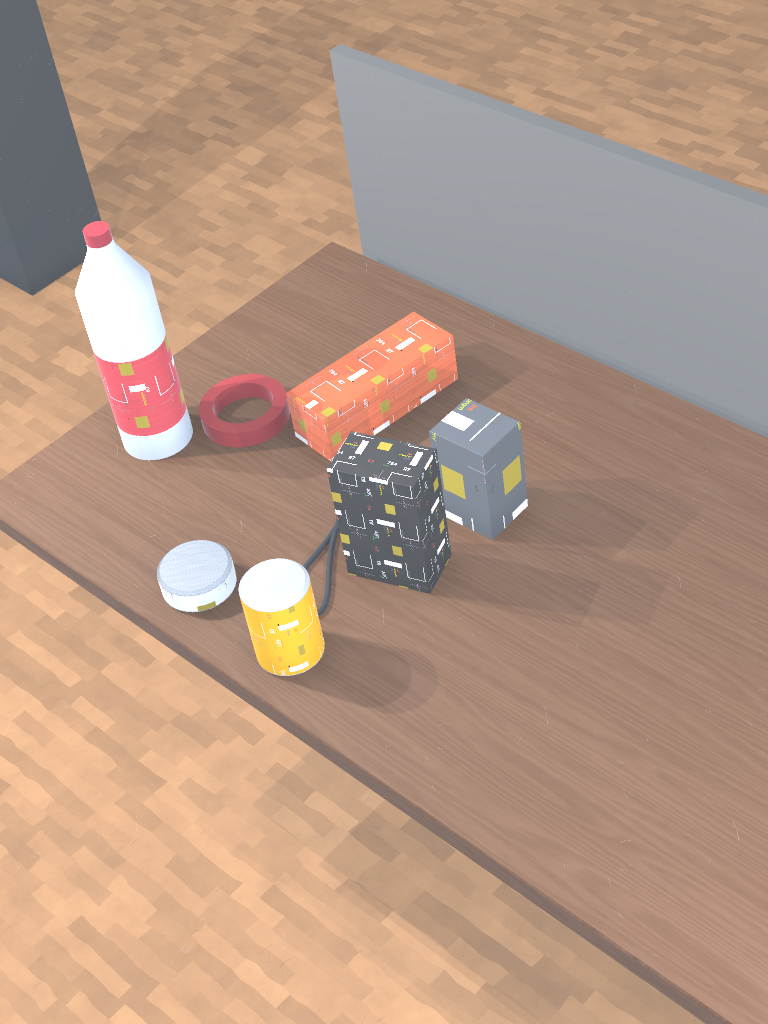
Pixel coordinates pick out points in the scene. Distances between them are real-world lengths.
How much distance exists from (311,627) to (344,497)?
0.143 meters

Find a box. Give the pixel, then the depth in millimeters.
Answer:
(480,467), 1740 millimeters

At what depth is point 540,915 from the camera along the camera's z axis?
2.177 meters

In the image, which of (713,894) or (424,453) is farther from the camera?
(424,453)

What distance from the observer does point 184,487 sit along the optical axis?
1.941 metres

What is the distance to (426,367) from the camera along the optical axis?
6.455 ft

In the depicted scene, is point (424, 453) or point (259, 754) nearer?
point (424, 453)

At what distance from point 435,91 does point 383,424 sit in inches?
16.85

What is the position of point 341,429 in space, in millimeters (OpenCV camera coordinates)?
(-50, -98, 1918)

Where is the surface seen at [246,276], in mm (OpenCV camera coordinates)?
(-281, -482, 3311)

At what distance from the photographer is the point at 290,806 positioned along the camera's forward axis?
2356 millimetres

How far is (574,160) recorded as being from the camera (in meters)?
1.921

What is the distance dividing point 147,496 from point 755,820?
32.29 inches

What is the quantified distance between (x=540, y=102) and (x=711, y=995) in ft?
8.601

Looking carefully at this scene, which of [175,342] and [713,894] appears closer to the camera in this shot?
[713,894]

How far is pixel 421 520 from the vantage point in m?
1.695

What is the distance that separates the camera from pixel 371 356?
1.960 metres

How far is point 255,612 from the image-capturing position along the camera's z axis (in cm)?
164.2
